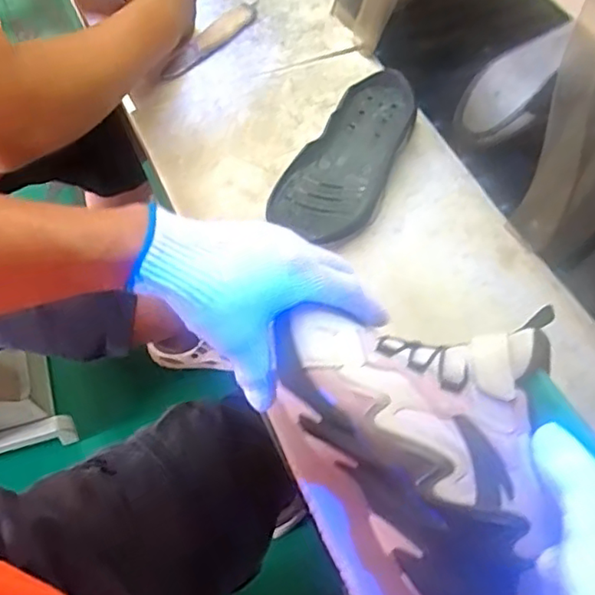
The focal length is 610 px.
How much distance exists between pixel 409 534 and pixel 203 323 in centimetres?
18.8

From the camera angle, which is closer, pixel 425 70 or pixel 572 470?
pixel 572 470

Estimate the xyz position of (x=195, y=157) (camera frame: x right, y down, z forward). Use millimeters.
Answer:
(-107, -146, 639)

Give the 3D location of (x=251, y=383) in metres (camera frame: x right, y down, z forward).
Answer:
(-0.033, 0.062, 0.436)

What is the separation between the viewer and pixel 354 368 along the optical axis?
41.2 centimetres

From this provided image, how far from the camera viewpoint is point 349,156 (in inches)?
24.60

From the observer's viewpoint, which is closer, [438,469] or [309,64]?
[438,469]

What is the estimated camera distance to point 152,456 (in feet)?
1.985

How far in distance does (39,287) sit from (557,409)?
0.333 metres

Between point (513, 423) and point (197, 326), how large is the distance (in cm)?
21.2

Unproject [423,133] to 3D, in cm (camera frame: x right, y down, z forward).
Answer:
(13.7, -17.9, 66.5)

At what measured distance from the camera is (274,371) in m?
0.428

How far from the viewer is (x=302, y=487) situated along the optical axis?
463mm

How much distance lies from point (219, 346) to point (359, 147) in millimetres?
305

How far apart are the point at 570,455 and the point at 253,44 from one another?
1.970 ft

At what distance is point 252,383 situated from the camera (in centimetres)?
43.6

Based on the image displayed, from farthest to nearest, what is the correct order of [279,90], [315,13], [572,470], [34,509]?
[315,13] → [279,90] → [34,509] → [572,470]

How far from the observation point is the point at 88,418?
132.4 centimetres

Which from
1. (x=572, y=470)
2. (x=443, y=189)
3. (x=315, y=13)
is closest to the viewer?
(x=572, y=470)

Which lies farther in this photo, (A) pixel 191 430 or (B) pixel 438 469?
(A) pixel 191 430

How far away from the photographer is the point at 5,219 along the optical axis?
1.240 ft

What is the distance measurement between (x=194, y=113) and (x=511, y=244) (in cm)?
36.5

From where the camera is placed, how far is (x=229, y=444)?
25.83 inches
